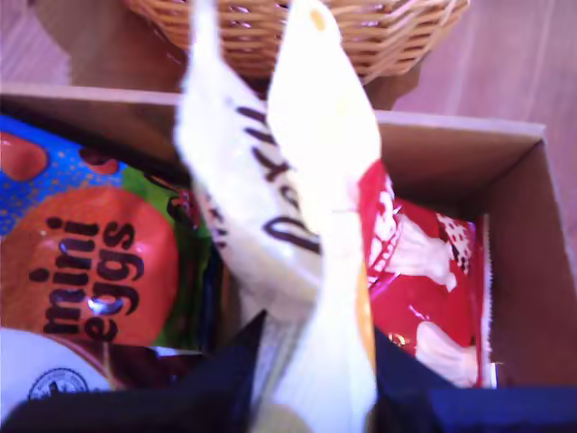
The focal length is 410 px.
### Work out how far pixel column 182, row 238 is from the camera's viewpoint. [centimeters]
16.4 cm

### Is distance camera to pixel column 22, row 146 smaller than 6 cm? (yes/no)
no

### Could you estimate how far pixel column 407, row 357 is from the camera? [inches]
3.6 in

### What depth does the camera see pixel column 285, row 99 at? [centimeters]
9.1 cm

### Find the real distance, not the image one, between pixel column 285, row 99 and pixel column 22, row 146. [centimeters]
9.8 cm

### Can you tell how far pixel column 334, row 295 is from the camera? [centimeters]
7.3 cm

